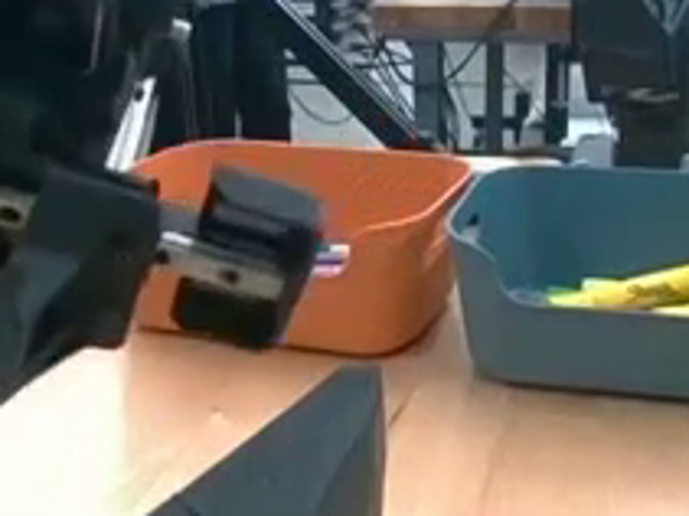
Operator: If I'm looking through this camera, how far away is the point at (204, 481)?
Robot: 8.0 cm
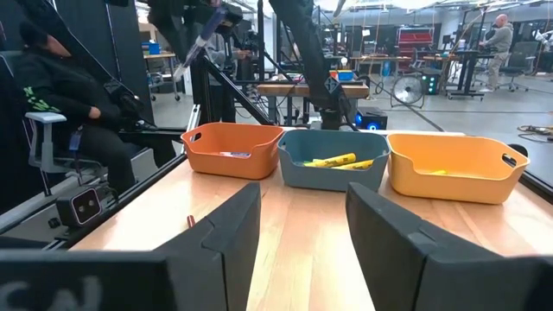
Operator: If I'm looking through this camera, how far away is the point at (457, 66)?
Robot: 383.8 cm
